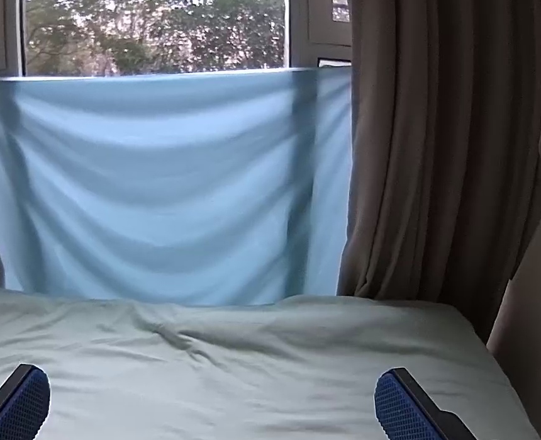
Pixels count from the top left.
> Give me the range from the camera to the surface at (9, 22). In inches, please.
35.2
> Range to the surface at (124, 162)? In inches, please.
42.8
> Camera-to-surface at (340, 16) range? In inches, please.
38.9
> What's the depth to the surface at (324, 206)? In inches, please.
46.4
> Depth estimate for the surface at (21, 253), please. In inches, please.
46.0
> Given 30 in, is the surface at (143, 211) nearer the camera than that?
No.
